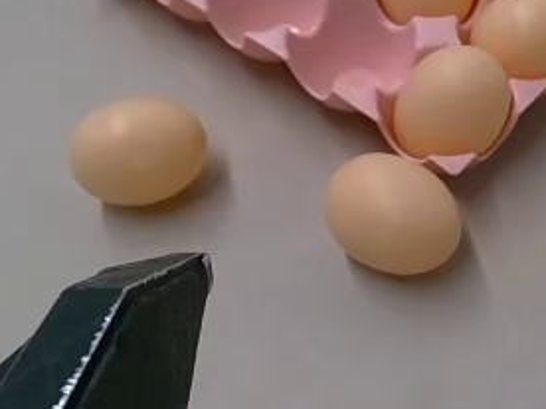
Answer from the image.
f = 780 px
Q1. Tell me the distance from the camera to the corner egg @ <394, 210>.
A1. 248 millimeters

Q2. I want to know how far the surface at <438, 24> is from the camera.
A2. 295 millimeters

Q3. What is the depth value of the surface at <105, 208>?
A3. 305 millimeters

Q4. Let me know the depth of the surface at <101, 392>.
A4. 67 millimeters

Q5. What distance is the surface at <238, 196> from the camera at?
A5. 300 millimeters

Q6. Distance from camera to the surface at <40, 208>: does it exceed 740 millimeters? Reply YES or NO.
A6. NO

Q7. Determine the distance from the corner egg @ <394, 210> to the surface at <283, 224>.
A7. 54 millimeters

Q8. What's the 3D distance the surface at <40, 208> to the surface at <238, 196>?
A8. 74 millimeters

